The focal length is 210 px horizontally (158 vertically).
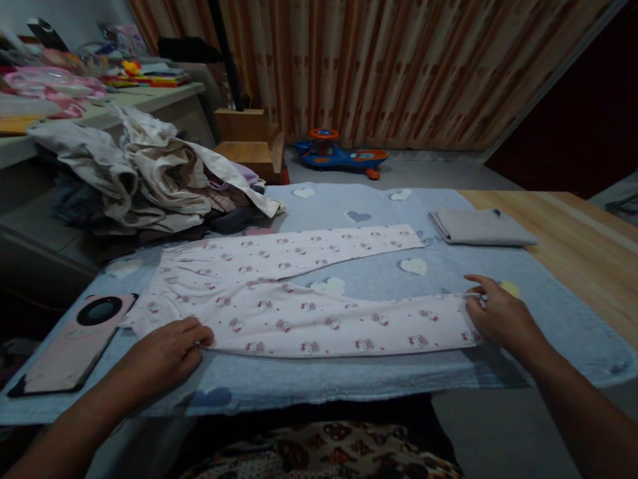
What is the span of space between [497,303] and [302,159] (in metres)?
2.027

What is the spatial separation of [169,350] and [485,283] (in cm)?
45.8

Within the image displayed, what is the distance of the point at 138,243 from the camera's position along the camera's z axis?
0.446m

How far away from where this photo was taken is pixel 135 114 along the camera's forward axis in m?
0.390

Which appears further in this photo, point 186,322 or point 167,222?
point 167,222

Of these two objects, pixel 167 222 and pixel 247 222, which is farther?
pixel 247 222

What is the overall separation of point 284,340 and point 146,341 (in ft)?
0.589

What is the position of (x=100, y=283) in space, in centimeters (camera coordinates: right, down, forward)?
(-42.3, 11.2, 39.6)

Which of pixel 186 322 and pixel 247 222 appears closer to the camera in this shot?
pixel 186 322

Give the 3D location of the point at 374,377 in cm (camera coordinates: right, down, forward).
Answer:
(8.0, 26.5, 30.5)

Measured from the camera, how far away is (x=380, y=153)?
1.759 m

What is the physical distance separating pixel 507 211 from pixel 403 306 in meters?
0.553

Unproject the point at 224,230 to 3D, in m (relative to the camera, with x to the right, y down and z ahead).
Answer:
(-0.236, -0.032, 0.514)

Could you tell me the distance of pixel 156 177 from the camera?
14.73 inches

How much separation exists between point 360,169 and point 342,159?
0.202 metres

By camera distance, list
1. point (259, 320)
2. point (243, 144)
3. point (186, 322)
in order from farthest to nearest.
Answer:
point (243, 144), point (259, 320), point (186, 322)

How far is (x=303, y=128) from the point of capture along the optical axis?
5.827ft

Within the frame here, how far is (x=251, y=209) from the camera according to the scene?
0.507 metres

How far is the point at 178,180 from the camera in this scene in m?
0.457

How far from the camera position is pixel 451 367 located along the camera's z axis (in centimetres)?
31.9

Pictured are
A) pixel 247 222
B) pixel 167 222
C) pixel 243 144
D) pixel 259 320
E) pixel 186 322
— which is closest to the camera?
pixel 186 322

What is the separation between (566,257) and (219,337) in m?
0.769

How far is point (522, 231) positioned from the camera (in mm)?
491
